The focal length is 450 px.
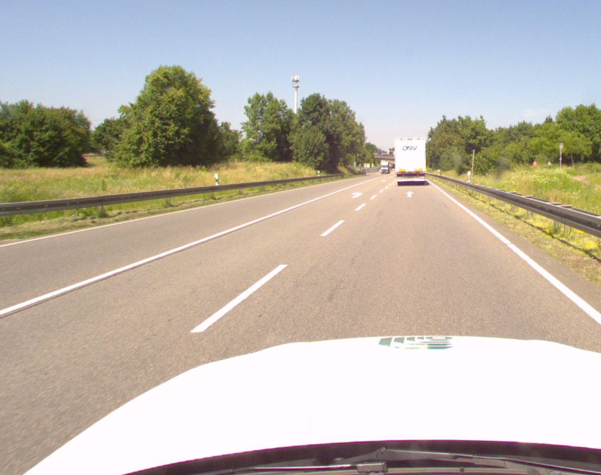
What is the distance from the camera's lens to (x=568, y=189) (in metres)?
18.6

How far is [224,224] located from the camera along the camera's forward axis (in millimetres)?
13314

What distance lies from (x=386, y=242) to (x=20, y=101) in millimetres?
76472

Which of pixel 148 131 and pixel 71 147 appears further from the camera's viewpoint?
pixel 71 147

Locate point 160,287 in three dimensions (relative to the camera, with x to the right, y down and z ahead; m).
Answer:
(-1.72, 0.59, 6.67)

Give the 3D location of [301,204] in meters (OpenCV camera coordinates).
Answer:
(0.18, -1.42, 19.91)

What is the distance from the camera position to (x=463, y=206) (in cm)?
1598

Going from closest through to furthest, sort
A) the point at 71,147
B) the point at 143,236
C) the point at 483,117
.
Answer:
the point at 143,236
the point at 483,117
the point at 71,147

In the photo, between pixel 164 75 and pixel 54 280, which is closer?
pixel 54 280

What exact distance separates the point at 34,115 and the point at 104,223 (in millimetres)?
66801

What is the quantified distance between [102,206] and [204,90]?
3964cm

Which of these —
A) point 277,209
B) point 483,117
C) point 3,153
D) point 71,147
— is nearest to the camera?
point 277,209

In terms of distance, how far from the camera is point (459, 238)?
29.8ft

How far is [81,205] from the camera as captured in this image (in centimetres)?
1472

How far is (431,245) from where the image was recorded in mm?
8375

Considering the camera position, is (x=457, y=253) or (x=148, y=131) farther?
(x=148, y=131)

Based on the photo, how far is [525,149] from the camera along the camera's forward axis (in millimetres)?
54814

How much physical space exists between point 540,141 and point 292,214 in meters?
40.5

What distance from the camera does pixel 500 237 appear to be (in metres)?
8.88

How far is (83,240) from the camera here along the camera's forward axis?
1157cm

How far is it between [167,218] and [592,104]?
193ft

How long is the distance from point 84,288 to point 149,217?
9.87m

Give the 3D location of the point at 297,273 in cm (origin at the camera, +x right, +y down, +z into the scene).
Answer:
(2, 50, 693)
